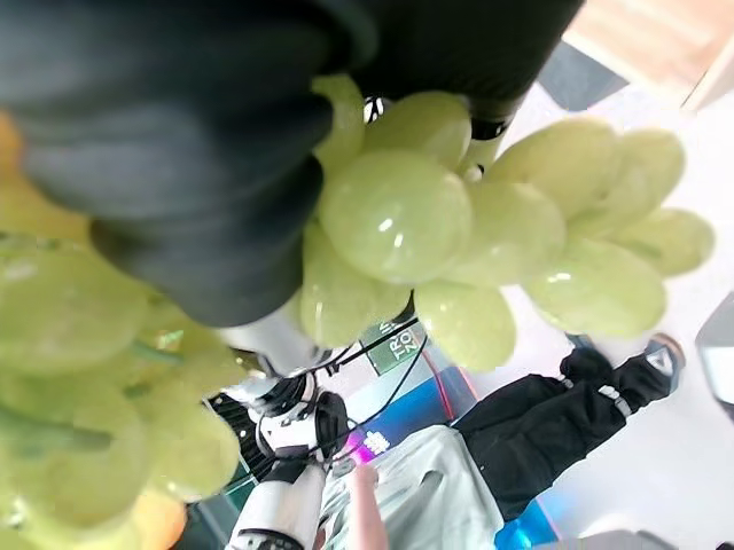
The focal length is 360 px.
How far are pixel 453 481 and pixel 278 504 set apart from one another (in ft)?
2.676

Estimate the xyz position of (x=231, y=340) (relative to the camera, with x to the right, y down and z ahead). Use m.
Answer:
(-0.026, 0.010, 0.078)

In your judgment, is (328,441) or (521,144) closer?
(521,144)

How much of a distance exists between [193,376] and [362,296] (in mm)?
46

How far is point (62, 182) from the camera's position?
0.155 ft

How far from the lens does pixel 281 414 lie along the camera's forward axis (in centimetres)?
38.5

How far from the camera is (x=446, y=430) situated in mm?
1131

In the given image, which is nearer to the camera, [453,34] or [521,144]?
[453,34]

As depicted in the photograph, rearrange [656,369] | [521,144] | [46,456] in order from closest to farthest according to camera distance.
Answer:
[46,456], [521,144], [656,369]

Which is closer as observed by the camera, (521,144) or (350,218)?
(350,218)

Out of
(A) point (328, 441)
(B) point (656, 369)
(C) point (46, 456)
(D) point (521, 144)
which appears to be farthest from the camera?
(B) point (656, 369)

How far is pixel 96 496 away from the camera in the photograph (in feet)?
0.225

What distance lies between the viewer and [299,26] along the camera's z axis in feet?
0.159

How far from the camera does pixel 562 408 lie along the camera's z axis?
3.271 feet

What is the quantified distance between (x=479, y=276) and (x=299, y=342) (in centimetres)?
4.4

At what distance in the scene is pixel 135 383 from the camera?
7.8cm

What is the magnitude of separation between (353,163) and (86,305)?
56 mm

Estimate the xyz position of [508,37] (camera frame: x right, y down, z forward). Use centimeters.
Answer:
(2.9, -4.7, 6.6)

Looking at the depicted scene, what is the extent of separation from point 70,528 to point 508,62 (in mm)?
121

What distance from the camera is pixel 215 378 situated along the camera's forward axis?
0.090m

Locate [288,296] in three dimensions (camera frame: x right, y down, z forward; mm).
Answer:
(-13, 1, 74)

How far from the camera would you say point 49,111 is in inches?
1.61

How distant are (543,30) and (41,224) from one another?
0.309ft
